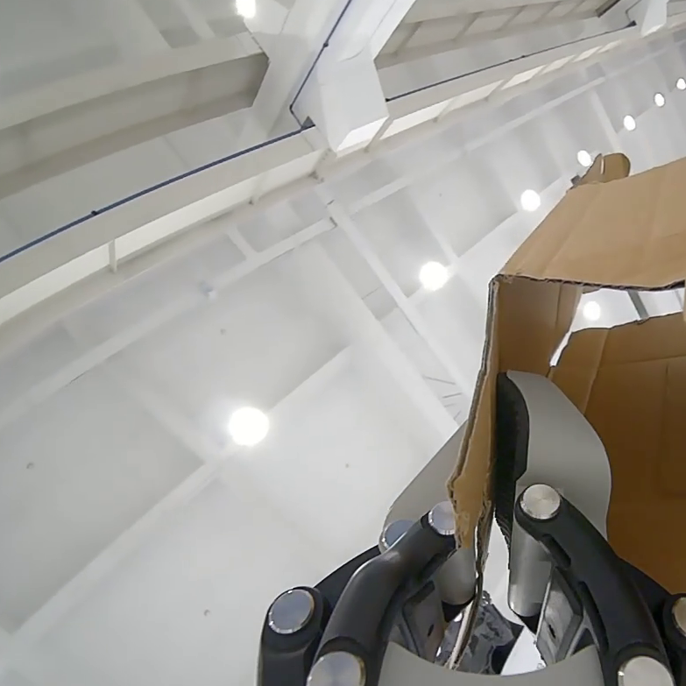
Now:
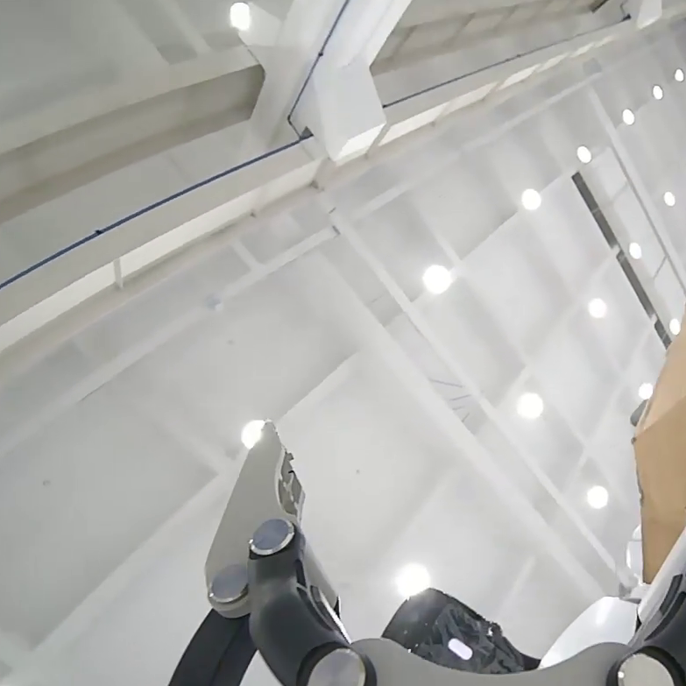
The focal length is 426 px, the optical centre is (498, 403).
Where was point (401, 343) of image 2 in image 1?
[395, 337]
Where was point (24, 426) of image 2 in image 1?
[11, 406]
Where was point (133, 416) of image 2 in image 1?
[122, 401]
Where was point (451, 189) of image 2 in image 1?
[451, 186]
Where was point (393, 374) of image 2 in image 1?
[386, 368]
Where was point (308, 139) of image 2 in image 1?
[310, 129]
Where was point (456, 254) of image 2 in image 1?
[453, 252]
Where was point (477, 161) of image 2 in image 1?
[478, 159]
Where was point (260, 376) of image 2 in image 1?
[252, 365]
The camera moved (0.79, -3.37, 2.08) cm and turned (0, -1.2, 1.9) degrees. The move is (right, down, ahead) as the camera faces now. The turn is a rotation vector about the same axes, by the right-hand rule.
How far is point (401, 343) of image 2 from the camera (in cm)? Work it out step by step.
Same point in image 1: (395, 337)
Lens distortion: small
With the camera's turn undone = (395, 337) rotated by (0, 1.2, -1.9) degrees = (402, 341)
Parallax in y = 341 - 343 = -2 px, too small to triangulate
Depth ~ 475.0 cm
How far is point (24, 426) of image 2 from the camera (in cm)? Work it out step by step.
Same point in image 1: (11, 406)
Lens distortion: too large to triangulate
Depth ~ 342.4 cm
